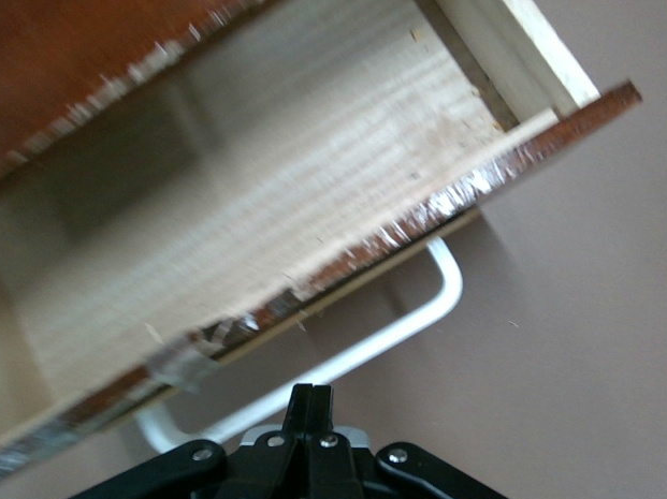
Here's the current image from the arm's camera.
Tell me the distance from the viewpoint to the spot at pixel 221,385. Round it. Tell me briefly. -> Somewhere near 35 centimetres.
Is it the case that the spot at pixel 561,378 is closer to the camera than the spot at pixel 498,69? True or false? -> False.
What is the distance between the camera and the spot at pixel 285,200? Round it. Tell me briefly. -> Maybe 23 centimetres.
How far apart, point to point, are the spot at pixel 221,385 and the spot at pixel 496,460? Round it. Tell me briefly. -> Straight line: 22 centimetres.
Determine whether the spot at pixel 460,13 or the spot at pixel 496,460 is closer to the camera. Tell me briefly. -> Looks like the spot at pixel 460,13.
